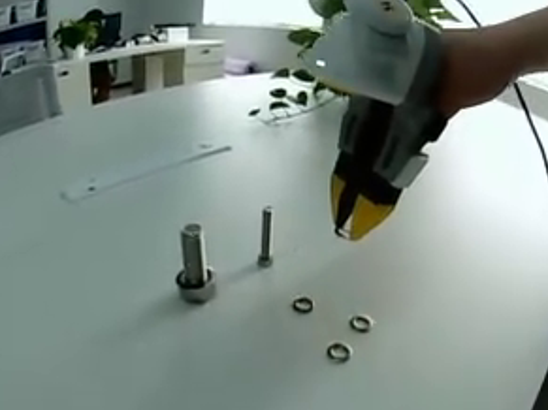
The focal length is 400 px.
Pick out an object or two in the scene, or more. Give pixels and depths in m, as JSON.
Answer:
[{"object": "large bolt", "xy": [191, 258], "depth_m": 0.319}, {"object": "small bolt", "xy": [266, 232], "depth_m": 0.371}]

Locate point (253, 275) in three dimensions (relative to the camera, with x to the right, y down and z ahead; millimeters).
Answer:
(-19, 66, 368)

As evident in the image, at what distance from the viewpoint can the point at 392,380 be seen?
260 mm

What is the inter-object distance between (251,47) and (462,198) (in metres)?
3.372

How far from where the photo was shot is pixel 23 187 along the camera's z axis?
0.562 metres

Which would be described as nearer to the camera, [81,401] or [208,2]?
[81,401]

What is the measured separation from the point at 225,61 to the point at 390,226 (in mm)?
3286

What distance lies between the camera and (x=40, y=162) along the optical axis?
26.09 inches

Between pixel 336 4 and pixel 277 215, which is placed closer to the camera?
pixel 277 215

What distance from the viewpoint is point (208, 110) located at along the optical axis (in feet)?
3.118

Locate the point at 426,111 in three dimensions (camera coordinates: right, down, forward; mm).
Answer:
(102, -68, 256)

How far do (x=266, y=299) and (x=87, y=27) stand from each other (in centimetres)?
318.7

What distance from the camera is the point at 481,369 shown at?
0.883ft

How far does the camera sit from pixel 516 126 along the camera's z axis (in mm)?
1243

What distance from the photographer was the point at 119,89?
3186 mm

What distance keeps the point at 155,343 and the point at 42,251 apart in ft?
0.704

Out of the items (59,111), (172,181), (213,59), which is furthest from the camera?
(213,59)

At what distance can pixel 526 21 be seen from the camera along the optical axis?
9.04 inches
